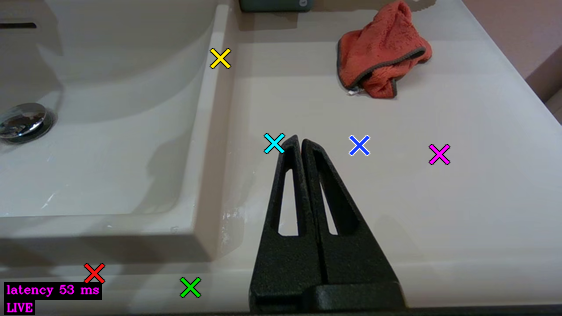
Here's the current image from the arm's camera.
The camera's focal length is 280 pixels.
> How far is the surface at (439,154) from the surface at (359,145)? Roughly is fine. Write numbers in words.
three inches
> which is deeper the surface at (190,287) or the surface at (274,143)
the surface at (274,143)
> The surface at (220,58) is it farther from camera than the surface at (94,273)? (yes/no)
yes
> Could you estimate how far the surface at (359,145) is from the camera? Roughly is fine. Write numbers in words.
twelve inches
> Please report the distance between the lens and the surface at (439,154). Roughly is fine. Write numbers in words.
eleven inches
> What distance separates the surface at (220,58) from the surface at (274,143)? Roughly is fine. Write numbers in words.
four inches
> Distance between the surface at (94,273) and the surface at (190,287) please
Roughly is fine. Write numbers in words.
three inches
